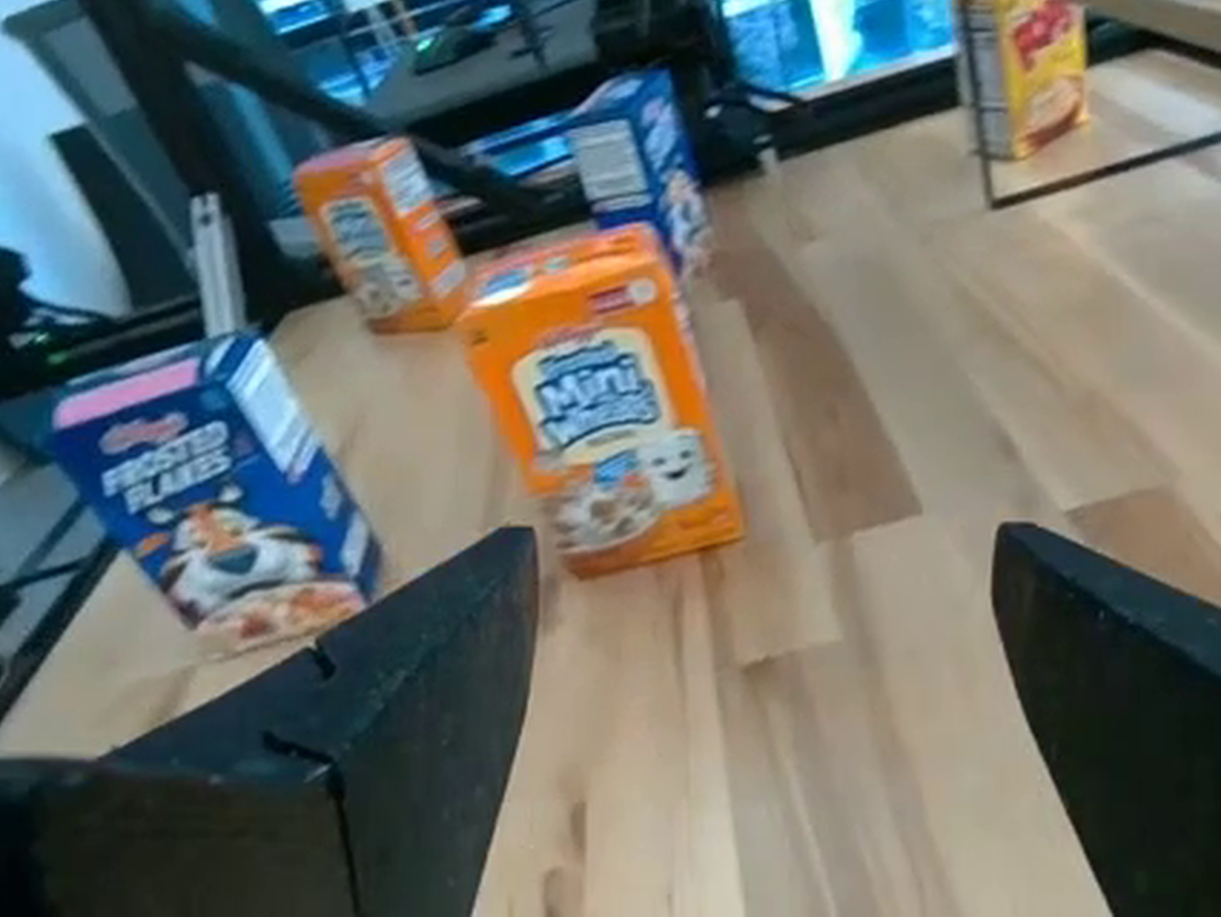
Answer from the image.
What gripper opening do I need for the orange box at 571,325, in metres?
0.076
I'd like the real length of the orange box at 571,325, please. [metres]
0.126
Now determine: the blue cereal box at 190,454 or the yellow cereal box at 1024,27, which is farther from the camera?
yellow cereal box
